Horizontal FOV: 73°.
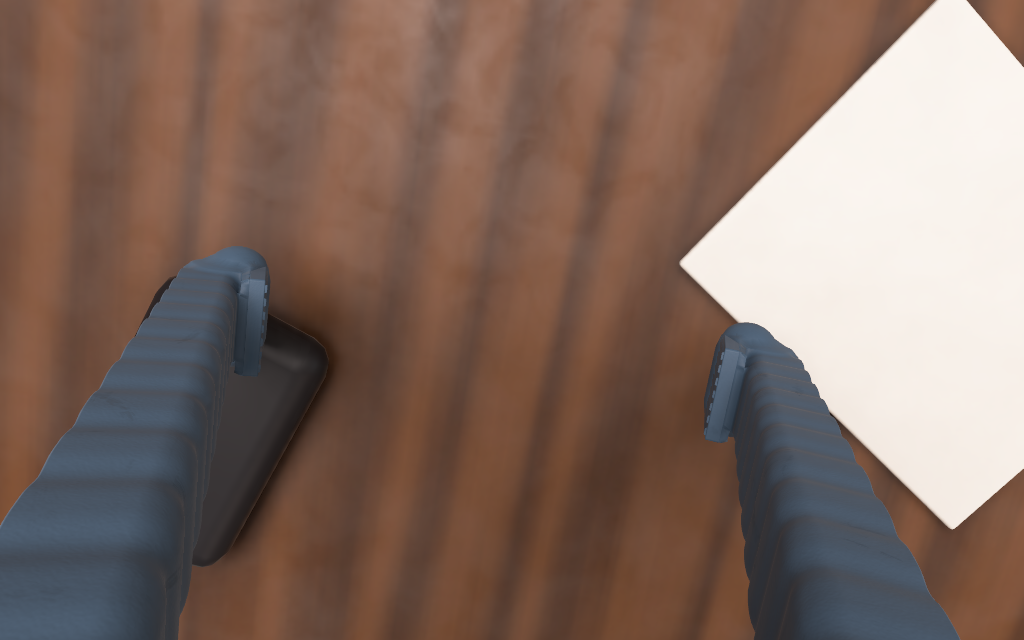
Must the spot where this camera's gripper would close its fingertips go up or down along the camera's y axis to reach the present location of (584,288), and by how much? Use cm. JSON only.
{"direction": "up", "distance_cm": 2.4}

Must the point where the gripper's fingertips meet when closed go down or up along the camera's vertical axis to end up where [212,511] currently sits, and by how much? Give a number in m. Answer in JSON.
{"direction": "down", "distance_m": 0.088}

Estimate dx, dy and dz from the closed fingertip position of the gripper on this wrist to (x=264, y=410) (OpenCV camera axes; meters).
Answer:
(-0.111, 0.036, 0.031)

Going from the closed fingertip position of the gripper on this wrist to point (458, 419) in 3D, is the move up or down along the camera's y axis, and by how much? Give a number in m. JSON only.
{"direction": "down", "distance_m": 0.045}

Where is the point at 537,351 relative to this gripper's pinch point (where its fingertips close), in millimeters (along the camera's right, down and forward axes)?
(22, 9, 59)

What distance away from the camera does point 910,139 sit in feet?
1.11

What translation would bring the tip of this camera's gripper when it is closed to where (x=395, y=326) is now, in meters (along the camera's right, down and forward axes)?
(-0.052, -0.004, 0.054)

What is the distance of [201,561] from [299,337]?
0.423 feet

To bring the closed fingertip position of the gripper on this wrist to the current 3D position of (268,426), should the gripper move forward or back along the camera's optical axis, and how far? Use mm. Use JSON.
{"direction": "forward", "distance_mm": 34}

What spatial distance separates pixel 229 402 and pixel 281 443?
0.03 meters

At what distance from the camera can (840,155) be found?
338 millimetres

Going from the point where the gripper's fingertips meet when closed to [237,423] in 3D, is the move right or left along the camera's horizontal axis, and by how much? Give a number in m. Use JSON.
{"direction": "left", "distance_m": 0.125}

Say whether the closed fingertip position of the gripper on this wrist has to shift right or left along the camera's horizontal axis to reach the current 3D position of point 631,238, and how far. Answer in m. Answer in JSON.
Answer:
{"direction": "right", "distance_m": 0.069}

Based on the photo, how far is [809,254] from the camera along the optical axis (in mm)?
348

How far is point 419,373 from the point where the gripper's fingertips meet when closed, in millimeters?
75

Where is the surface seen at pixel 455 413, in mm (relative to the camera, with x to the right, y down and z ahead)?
(-30, 50, 368)

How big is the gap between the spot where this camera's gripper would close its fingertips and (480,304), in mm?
56

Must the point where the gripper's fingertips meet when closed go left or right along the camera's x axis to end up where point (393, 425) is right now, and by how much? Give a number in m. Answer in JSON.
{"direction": "left", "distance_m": 0.055}

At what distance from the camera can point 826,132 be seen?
33.6 cm

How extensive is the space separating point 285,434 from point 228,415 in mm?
28
